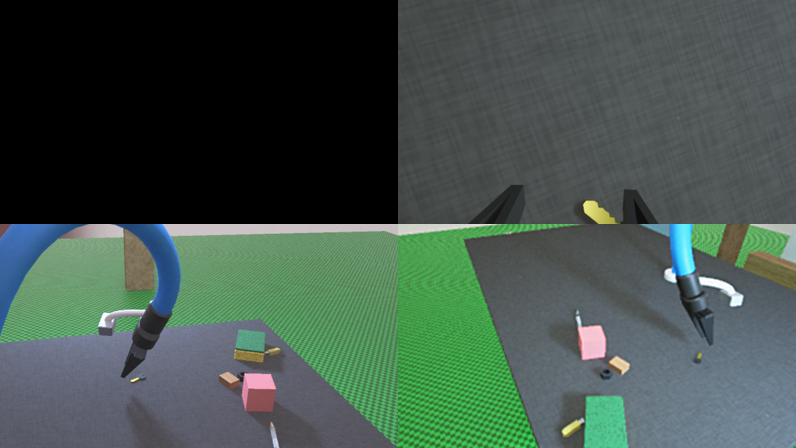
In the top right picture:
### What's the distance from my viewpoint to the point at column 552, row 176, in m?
~0.140 m

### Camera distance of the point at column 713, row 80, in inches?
~6.2 in

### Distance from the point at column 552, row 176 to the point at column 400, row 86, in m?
~0.080 m

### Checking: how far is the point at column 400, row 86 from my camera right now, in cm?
~12.8 cm

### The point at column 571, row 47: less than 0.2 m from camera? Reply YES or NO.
YES

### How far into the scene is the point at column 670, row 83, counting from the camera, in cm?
~15.2 cm

